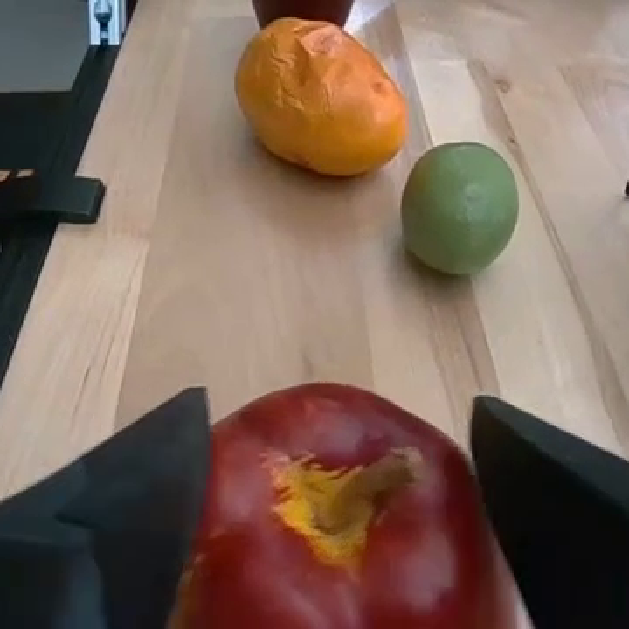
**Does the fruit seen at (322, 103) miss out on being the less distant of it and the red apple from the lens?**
yes

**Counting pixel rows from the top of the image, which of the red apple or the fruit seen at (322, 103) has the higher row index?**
the red apple

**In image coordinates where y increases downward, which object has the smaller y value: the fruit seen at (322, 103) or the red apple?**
the fruit

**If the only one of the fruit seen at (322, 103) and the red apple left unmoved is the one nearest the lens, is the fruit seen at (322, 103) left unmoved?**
no

